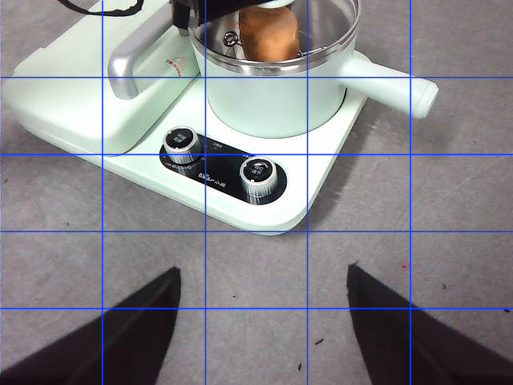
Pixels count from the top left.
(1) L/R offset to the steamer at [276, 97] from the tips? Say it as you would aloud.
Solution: Right by one centimetre.
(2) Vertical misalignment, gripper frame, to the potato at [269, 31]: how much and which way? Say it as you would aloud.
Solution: Up by nine centimetres.
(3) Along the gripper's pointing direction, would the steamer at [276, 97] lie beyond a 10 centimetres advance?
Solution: Yes.
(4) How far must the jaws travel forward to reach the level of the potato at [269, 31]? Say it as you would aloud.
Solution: Twenty-five centimetres.
